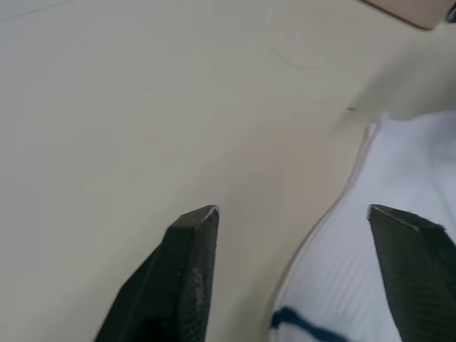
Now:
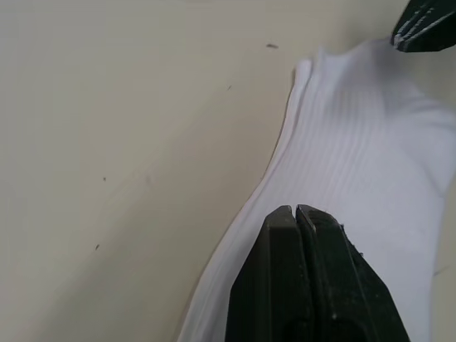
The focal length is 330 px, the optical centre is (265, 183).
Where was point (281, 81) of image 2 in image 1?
[357, 135]
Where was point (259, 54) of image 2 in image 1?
[343, 112]
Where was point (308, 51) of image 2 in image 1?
[378, 116]
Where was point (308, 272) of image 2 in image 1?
on the gripper
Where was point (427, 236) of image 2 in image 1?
out of view
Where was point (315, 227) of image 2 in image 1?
on the gripper
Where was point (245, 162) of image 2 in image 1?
[328, 186]
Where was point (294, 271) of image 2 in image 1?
on the gripper
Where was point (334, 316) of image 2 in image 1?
on the gripper
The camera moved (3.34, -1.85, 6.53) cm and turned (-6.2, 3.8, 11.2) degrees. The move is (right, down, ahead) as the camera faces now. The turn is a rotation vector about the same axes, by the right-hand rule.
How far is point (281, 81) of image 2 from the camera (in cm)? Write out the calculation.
Same point in image 1: (357, 135)
Lens distortion: small
Corrected for the turn = (357, 135) rotated by (6.2, -3.8, -11.2) degrees = (321, 84)
Parallax in x = 321 − 281 = 40 px
Pixels from centre = 321 − 265 = 56 px
Depth = (focal length × move right − pixels from centre × move ahead) / parallax = (330 × 3.34 − 56 × 6.53) / 40 = (1102.2 − 365.68) / 40 = 736.52 / 40 = 18.4 cm
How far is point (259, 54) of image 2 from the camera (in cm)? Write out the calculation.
Same point in image 1: (343, 112)
Lens distortion: small
Corrected for the turn = (343, 112) rotated by (6.2, -3.8, -11.2) degrees = (303, 63)
Parallax in x = 303 − 259 = 44 px
Pixels from centre = 303 − 265 = 38 px
Depth = (focal length × move right − pixels from centre × move ahead) / parallax = (330 × 3.34 − 38 × 6.53) / 44 = (1102.2 − 248.14) / 44 = 854.06 / 44 = 19.4 cm
